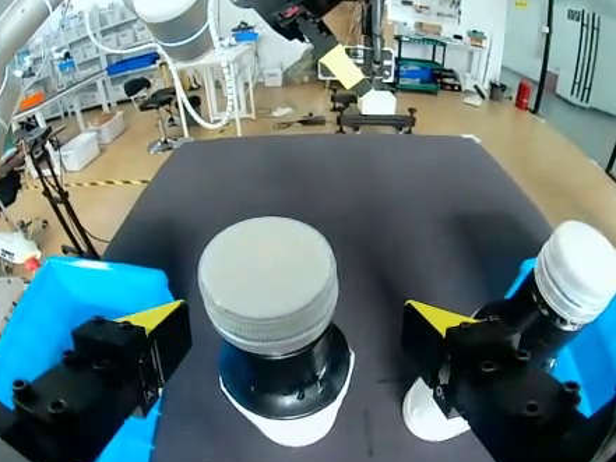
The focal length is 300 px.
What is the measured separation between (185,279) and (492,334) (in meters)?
0.32

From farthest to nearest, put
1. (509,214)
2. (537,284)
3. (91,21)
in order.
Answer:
(91,21)
(509,214)
(537,284)

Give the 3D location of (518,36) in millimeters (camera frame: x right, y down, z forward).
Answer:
(3140, -2763, 2791)

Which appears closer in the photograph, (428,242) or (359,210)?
(428,242)

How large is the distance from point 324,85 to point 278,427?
3.76 metres

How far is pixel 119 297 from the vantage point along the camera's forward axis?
0.25 meters

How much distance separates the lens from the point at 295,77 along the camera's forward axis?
11.324ft

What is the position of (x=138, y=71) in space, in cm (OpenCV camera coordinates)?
(-232.7, -211.3, 311.4)

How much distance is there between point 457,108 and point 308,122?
182.9 cm

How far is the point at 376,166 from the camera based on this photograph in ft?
1.65

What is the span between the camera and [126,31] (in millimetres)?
2820

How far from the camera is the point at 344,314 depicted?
0.947ft

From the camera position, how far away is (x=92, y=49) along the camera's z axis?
2.87m

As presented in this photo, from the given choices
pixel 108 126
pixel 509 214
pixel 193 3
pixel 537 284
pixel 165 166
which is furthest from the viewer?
pixel 108 126

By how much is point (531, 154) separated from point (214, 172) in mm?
2814

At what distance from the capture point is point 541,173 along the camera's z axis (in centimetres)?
186.6

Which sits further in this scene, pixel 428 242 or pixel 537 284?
pixel 428 242

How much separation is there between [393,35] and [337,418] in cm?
379.1

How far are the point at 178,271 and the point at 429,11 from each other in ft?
14.75

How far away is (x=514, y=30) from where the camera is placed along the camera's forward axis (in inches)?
110.86

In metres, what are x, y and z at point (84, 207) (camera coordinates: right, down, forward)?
(-1.580, -0.127, 1.652)

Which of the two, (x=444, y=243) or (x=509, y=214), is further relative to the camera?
(x=509, y=214)

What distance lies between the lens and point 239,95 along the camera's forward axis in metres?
2.60
